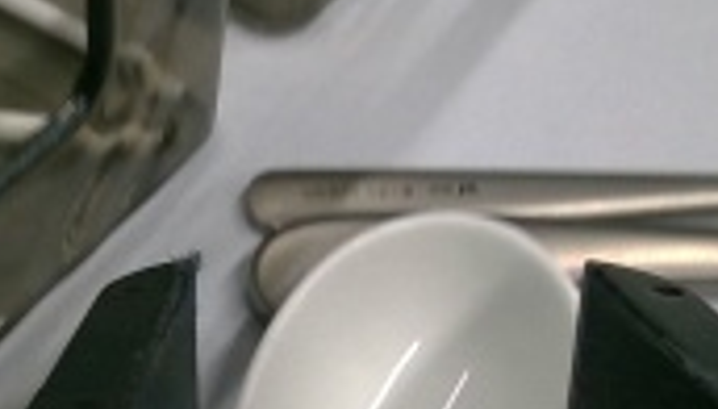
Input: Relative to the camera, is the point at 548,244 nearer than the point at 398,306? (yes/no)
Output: no
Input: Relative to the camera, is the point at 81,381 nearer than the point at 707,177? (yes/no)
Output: yes
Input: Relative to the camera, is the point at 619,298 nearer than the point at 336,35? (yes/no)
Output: yes
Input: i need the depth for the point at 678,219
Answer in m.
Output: 0.164 m
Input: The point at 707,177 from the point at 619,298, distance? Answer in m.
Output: 0.091 m
